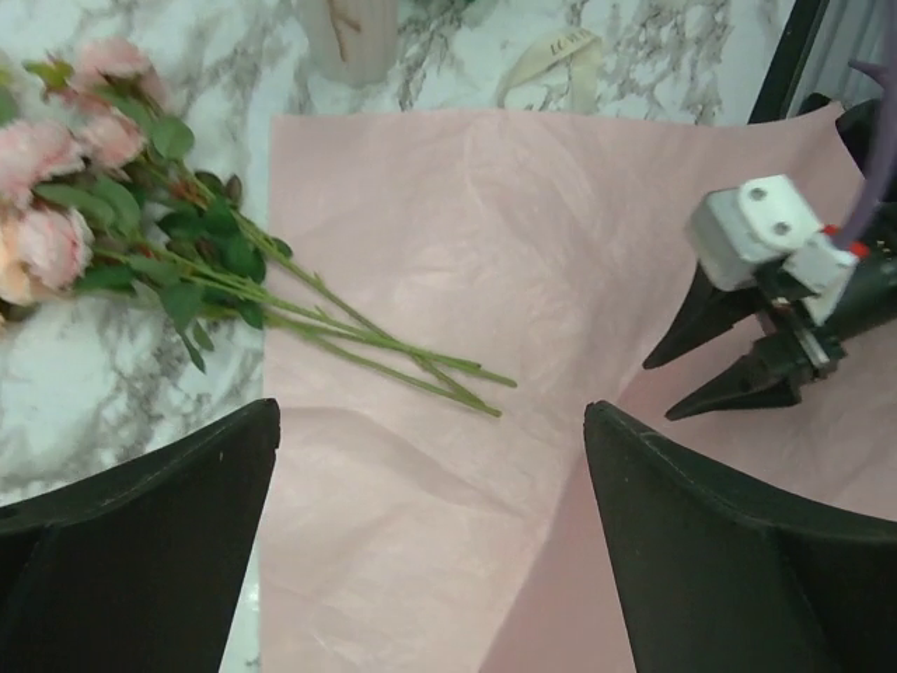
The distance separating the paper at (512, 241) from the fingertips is thirty-nine centimetres.
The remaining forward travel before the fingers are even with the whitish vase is forty centimetres.
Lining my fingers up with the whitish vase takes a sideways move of seven centimetres to the left.
